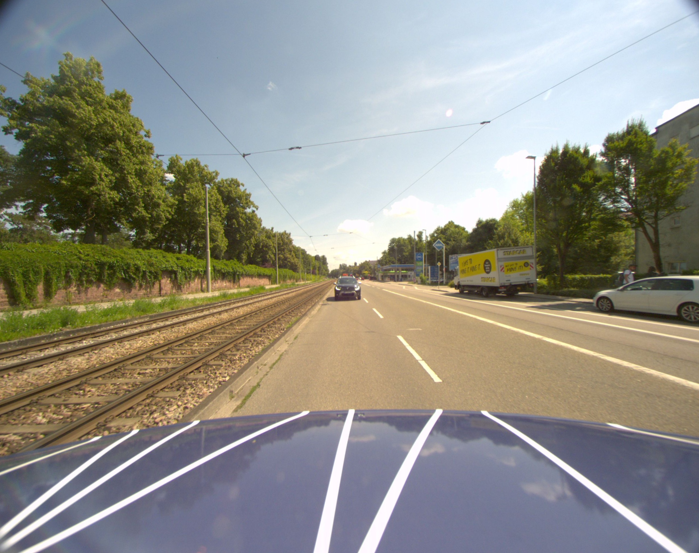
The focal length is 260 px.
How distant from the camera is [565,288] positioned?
63.1 ft

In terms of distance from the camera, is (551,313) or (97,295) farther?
(97,295)

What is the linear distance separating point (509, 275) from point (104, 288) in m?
25.0

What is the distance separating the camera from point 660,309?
27.9 ft

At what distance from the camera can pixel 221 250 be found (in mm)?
29301

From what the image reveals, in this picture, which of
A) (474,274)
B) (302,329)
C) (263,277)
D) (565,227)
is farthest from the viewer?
(263,277)

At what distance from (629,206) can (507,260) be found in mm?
6080

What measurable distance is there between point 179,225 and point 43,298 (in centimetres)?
2418

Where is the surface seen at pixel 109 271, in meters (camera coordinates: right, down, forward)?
(-13.89, -0.25, 15.13)

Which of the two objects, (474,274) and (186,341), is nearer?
(186,341)

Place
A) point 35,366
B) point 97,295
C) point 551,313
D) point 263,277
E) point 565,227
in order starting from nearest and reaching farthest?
point 35,366
point 551,313
point 97,295
point 565,227
point 263,277

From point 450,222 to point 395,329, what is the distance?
6932 cm

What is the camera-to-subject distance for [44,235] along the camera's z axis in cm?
5838

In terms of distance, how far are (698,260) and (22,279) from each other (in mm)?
35146

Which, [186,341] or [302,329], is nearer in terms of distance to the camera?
[186,341]

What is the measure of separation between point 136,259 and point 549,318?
23.0 m

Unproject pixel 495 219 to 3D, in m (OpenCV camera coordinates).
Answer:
(25.01, -9.77, 44.09)

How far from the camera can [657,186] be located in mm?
12057

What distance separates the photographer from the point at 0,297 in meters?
10.9

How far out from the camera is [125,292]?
53.8 ft

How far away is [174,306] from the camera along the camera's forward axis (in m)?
13.0

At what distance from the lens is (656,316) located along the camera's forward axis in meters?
8.65

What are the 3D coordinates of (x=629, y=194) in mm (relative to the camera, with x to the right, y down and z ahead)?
(15706, -4571, 14418)
